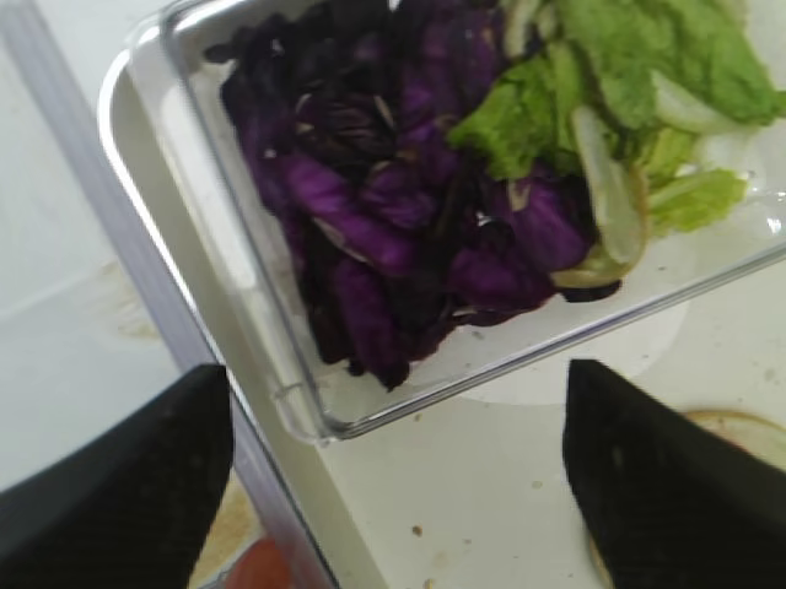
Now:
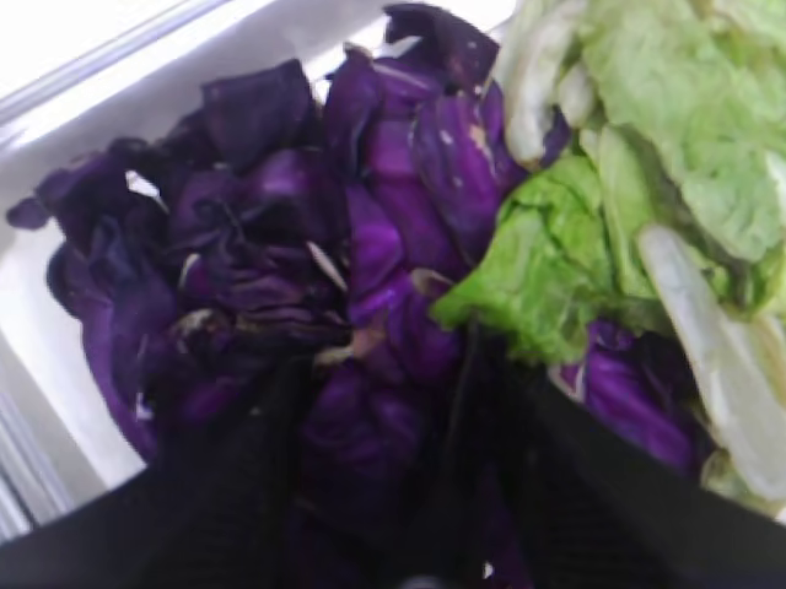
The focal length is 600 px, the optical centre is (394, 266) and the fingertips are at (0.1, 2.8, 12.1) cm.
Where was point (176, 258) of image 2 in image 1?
[296, 94]
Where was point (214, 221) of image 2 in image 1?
[323, 72]
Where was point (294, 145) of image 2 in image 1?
[377, 30]
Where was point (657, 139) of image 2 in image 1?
[589, 49]
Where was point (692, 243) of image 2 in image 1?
[600, 117]
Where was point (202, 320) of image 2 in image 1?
[309, 130]
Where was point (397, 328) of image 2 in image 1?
[424, 152]
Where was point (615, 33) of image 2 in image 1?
out of view
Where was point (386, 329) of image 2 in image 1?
[417, 153]
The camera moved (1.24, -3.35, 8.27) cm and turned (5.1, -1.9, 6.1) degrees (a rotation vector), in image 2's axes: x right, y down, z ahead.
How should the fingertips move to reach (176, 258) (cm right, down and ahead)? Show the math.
Same point in image 1: (296, 94)
Lens distortion: small
Corrected for the turn = (296, 94) rotated by (-5.1, 1.9, -6.1) degrees = (304, 161)
Parallax in x = 304 − 176 = 128 px
Pixels from centre = 304 − 394 = -90 px
Depth = (focal length × move right − pixels from centre × move ahead) / parallax = (600 × 1.24 − (-90) × 8.27) / 128 = (744 − (-744.3)) / 128 = 1488.3 / 128 = 11.6 cm
Right of the camera = (x − centre x) × depth / focal length = (176 − 394) × 11.6 / 600 = -4.2 cm
Down from the camera = (y − centre y) × depth / focal length = (258 − 266) × 11.6 / 600 = -0.2 cm
From the fingertips = (right, down, depth) − fingertips = (-4.2, -0.2, 11.6) − (0.1, 2.8, 12.1) = (-4.3, -3.0, -0.5) cm
Between the fingers? no
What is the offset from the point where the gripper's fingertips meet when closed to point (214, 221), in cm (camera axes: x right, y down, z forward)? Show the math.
Same point in image 1: (323, 72)
Lens distortion: small
Corrected for the turn = (323, 72) rotated by (-5.1, 1.9, -6.1) degrees = (328, 137)
Parallax in x = 328 − 214 = 114 px
Pixels from centre = 328 − 394 = -66 px
Depth = (focal length × move right − pixels from centre × move ahead) / parallax = (600 × 1.24 − (-66) × 8.27) / 114 = (744 − (-545.82)) / 114 = 1289.82 / 114 = 11.3 cm
Right of the camera = (x − centre x) × depth / focal length = (214 − 394) × 11.3 / 600 = -3.4 cm
Down from the camera = (y − centre y) × depth / focal length = (221 − 266) × 11.3 / 600 = -0.8 cm
From the fingertips = (right, down, depth) − fingertips = (-3.4, -0.8, 11.3) − (0.1, 2.8, 12.1) = (-3.5, -3.6, -0.8) cm
Between the fingers? no
